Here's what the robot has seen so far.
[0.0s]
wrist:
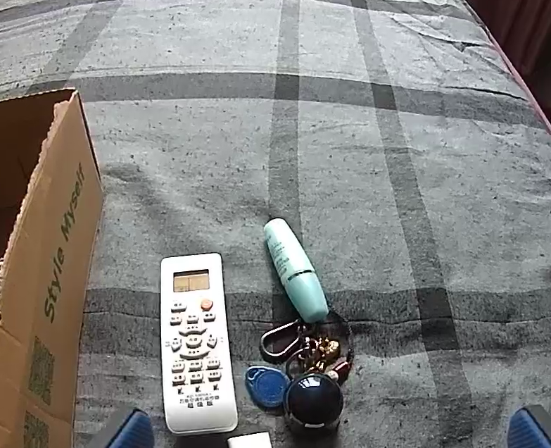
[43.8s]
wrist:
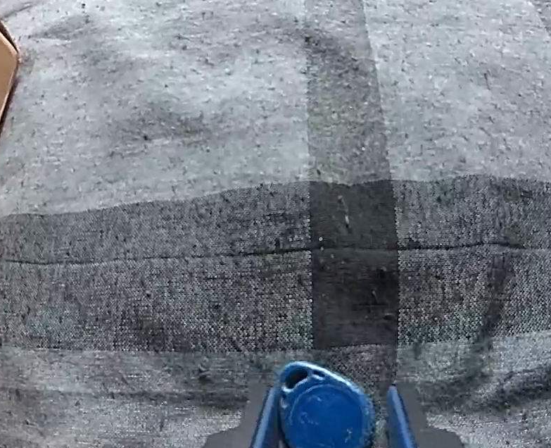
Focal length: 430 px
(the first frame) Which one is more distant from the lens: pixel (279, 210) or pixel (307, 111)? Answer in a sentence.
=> Between pixel (279, 210) and pixel (307, 111), the greater distance from the camera belongs to pixel (307, 111).
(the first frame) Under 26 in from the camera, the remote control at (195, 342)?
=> yep
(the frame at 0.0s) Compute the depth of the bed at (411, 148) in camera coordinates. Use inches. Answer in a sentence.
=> The bed at (411, 148) appears at a camera distance of 17.6 in.
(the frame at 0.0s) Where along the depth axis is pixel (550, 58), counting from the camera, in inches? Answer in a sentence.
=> The camera is separated from pixel (550, 58) by 46.0 in.
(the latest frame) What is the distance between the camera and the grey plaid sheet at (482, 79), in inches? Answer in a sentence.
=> Relative to the camera, the grey plaid sheet at (482, 79) sits at a depth of 6.1 in.
